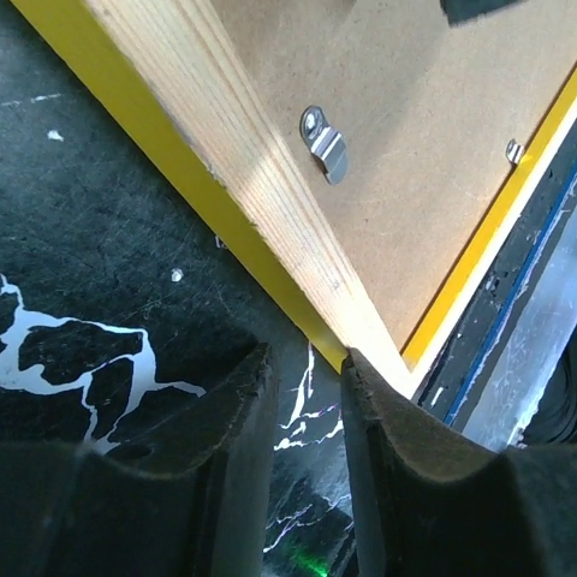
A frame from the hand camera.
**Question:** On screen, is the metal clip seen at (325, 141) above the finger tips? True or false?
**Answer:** true

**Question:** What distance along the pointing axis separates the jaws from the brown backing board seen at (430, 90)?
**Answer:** ~5.8 cm

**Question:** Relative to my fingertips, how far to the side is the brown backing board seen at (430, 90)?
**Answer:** 3.6 cm to the right

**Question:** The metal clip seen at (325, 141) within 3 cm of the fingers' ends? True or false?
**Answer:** false

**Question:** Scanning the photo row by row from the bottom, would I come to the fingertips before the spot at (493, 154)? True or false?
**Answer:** true

